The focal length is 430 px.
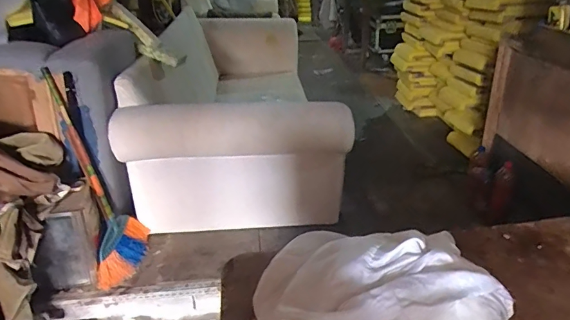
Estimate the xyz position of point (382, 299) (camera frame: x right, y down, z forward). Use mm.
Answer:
(139, 200, 612)

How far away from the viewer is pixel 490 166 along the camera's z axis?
201.6 cm

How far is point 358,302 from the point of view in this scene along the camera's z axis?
2.046 ft

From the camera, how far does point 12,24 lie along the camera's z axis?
210.5 cm

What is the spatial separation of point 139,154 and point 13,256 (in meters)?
0.573

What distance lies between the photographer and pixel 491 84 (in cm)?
205.8

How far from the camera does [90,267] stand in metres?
1.750

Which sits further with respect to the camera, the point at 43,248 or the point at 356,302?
the point at 43,248

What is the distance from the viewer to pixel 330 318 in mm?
633

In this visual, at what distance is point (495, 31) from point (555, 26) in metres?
0.943

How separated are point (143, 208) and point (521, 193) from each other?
1.625 meters

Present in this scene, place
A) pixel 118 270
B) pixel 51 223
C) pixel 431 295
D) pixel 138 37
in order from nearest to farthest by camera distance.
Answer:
pixel 431 295 < pixel 51 223 < pixel 118 270 < pixel 138 37

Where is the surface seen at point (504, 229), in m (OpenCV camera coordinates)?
(0.529, 0.167, 1.033)

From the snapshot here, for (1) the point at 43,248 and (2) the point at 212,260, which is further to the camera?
(2) the point at 212,260

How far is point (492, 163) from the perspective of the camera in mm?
2010

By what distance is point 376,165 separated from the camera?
8.287 feet

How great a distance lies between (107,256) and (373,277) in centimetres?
143.1

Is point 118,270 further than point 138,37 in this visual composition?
No

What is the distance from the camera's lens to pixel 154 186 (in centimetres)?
189.7

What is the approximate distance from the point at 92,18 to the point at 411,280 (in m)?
1.857

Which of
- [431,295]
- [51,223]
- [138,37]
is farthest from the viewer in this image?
[138,37]

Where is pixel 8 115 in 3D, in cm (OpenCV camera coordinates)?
(-131.0, -20.9, 202.9)

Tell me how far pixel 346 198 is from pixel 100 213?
1.212 meters
